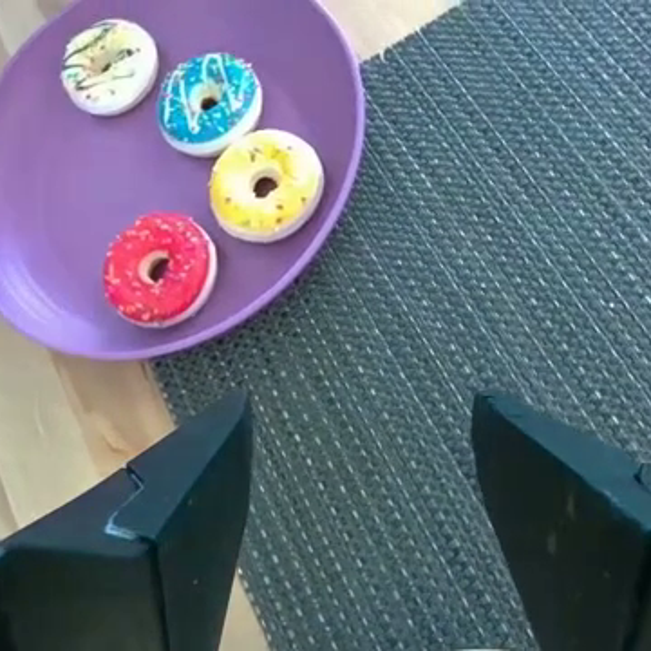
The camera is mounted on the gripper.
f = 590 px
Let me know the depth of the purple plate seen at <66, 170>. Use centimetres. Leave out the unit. 29
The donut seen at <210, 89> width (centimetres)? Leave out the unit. 5
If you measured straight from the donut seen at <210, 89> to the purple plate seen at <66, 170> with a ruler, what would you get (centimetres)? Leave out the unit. 8
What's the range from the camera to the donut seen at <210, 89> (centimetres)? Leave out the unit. 26
